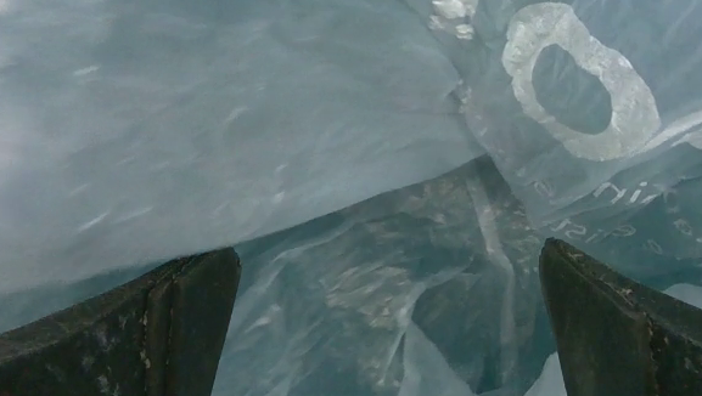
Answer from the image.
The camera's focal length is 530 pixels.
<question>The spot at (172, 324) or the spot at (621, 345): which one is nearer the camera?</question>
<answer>spot at (621, 345)</answer>
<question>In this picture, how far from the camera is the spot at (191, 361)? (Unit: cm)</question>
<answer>12.3</answer>
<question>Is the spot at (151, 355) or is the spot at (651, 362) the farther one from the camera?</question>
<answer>spot at (151, 355)</answer>
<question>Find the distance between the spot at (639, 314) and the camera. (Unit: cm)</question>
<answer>8.4</answer>
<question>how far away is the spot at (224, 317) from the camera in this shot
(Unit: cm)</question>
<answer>14.4</answer>
